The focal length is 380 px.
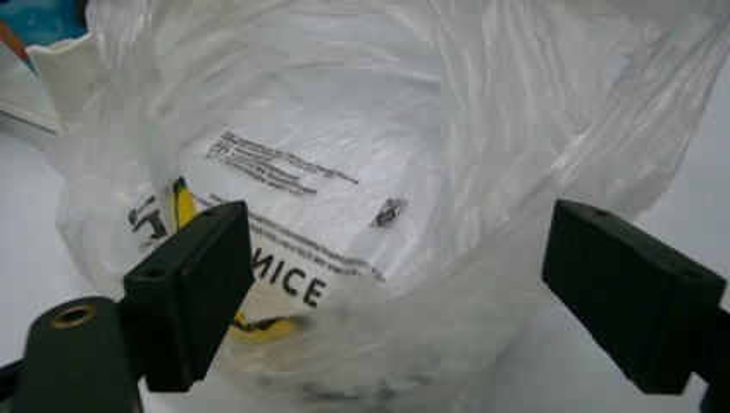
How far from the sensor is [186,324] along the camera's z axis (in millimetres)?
69

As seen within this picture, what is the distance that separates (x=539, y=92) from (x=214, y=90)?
23.7 cm

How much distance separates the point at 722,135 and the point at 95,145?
0.381 meters

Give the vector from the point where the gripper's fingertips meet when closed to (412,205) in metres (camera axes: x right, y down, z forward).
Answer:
(0.019, -0.007, 0.101)

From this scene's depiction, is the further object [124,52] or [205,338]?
[124,52]

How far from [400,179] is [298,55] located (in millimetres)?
175

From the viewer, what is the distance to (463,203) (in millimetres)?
175

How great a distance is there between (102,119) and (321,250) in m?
0.161

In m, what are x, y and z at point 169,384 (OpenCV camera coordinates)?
(-0.036, 0.033, 0.070)

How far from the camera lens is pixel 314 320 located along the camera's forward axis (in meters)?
0.146

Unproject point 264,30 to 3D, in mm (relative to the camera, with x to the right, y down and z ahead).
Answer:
(-83, -147, 310)

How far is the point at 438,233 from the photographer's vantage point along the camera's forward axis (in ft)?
0.641

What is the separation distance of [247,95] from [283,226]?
0.480ft

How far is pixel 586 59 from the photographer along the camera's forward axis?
0.177 metres

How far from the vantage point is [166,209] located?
0.185m

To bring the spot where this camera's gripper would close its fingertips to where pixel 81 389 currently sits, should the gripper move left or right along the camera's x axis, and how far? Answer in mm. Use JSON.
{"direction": "left", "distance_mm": 45}

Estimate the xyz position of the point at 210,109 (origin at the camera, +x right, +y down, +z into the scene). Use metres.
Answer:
(-0.121, -0.076, 0.294)

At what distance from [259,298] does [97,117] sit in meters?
0.157

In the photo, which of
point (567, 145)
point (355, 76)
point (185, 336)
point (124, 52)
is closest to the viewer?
point (185, 336)

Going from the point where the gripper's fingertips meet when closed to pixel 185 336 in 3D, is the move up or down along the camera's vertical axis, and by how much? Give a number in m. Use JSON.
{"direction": "down", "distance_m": 0.018}

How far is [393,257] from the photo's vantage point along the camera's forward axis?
0.193m

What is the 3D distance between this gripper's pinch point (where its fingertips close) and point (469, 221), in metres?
0.071

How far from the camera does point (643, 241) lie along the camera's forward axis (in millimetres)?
74

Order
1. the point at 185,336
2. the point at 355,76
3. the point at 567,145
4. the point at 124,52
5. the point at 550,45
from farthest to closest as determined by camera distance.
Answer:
the point at 355,76
the point at 124,52
the point at 550,45
the point at 567,145
the point at 185,336

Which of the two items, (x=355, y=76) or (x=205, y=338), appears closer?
(x=205, y=338)

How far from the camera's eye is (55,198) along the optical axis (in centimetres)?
27.1

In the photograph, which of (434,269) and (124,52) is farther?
(124,52)
